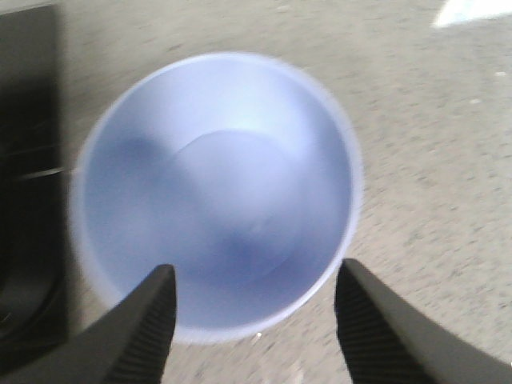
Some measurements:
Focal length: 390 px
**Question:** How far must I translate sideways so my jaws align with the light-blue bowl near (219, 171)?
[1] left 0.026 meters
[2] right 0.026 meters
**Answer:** 1

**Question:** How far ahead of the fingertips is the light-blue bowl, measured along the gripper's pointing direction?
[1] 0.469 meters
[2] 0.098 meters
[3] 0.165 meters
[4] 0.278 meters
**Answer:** 3

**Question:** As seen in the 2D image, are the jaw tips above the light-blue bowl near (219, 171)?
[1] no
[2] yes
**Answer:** 1

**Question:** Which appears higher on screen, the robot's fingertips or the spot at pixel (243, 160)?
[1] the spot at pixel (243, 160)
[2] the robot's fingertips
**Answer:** 1

